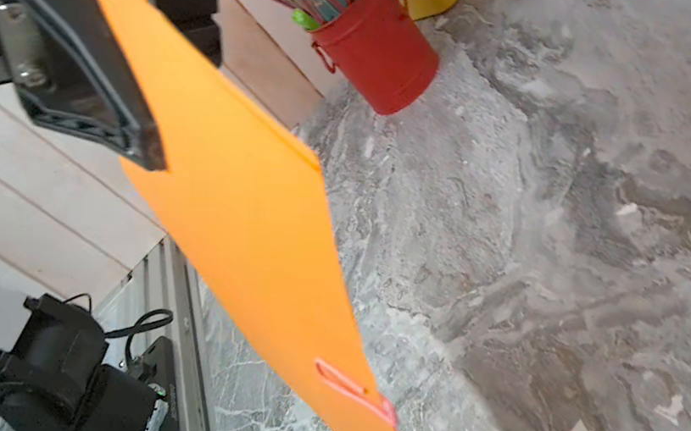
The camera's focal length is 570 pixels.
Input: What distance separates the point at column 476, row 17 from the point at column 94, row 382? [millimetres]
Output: 499 millimeters
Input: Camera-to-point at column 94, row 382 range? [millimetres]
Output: 522 millimeters
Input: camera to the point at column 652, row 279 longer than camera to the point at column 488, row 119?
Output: no
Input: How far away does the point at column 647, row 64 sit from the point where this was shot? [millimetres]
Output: 392 millimeters
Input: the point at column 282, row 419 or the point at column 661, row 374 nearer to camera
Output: the point at column 661, row 374
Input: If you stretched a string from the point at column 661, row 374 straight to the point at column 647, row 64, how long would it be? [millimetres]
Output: 228 millimeters
